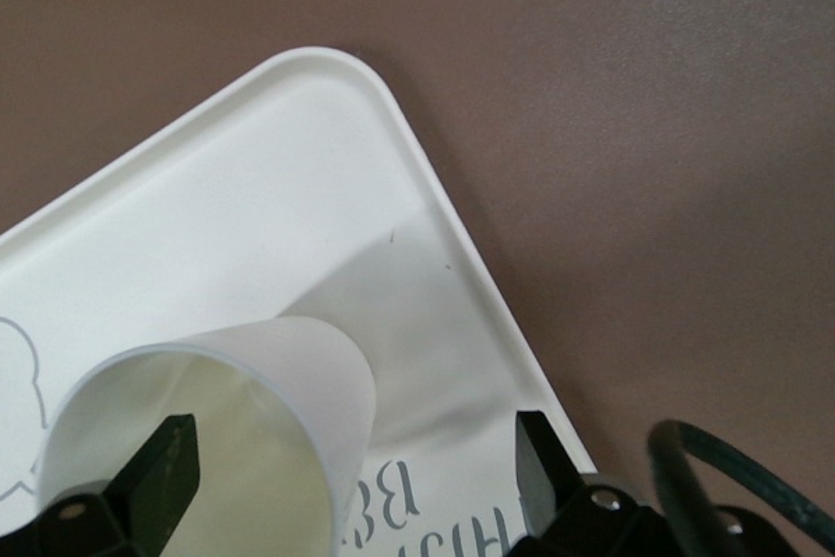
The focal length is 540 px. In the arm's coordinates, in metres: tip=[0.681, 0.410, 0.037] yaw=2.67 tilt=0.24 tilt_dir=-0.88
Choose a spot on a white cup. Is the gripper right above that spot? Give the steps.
White cup: pixel (278, 390)
Going straight down, the gripper lands at: (355, 420)
Gap right in the image: about -0.008 m
Gap up in the image: about 0.021 m
Image right, in the arm's axes = (cos(yaw), sin(yaw)) = (cos(2.67), sin(2.67)) = (-0.891, 0.454)
Image up, in the arm's axes = (-sin(yaw), cos(yaw)) = (-0.454, -0.891)
Move = gap right * image right + gap up * image up = -0.008 * (-0.891, 0.454) + 0.021 * (-0.454, -0.891) = (-0.002, -0.022) m
Goal = tip + move = (0.681, 0.410) + (-0.002, -0.022) = (0.679, 0.388) m
Distance to move = sqrt((-0.002)^2 + (-0.022)^2) = 0.022 m
Lined up (within 0.02 m)? 0.022 >= 0.02, so no
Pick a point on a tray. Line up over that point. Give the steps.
Tray: pixel (291, 197)
Going straight down, the gripper lands at: (355, 420)
Gap right in the image: about -0.033 m
Gap up in the image: about 0.070 m
Image right, in the arm's axes = (cos(yaw), sin(yaw)) = (cos(2.67), sin(2.67)) = (-0.891, 0.454)
Image up, in the arm's axes = (-sin(yaw), cos(yaw)) = (-0.454, -0.891)
Move = gap right * image right + gap up * image up = -0.033 * (-0.891, 0.454) + 0.070 * (-0.454, -0.891) = (-0.002, -0.077) m
Goal = tip + move = (0.681, 0.410) + (-0.002, -0.077) = (0.679, 0.333) m
Distance to move = sqrt((-0.002)^2 + (-0.077)^2) = 0.077 m
Already lined up (within 0.02 m)? 0.077 >= 0.02, so no
